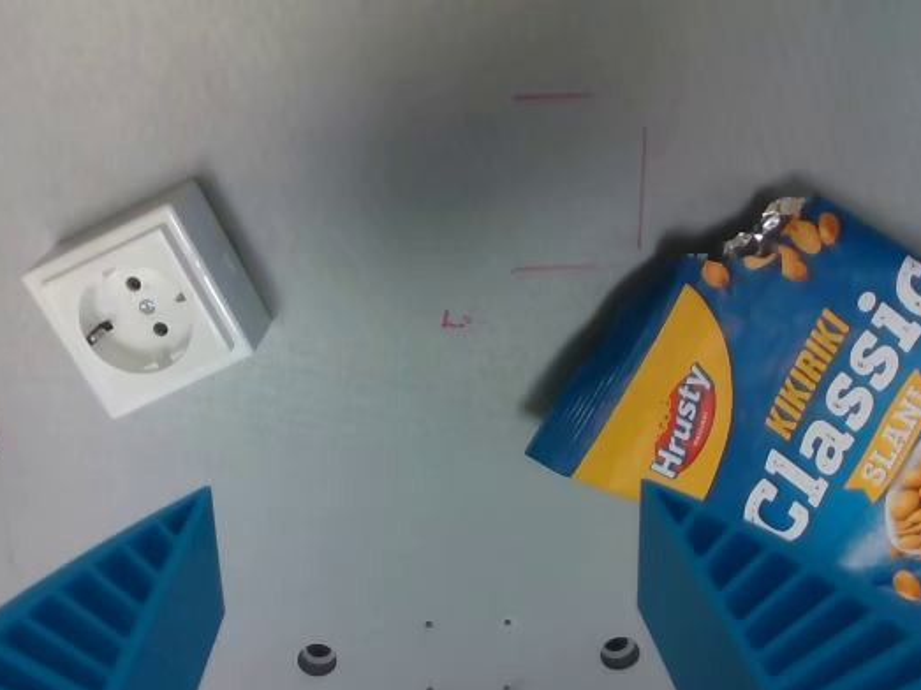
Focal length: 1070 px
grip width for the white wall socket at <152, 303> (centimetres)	7.1
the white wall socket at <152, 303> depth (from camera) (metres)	0.387
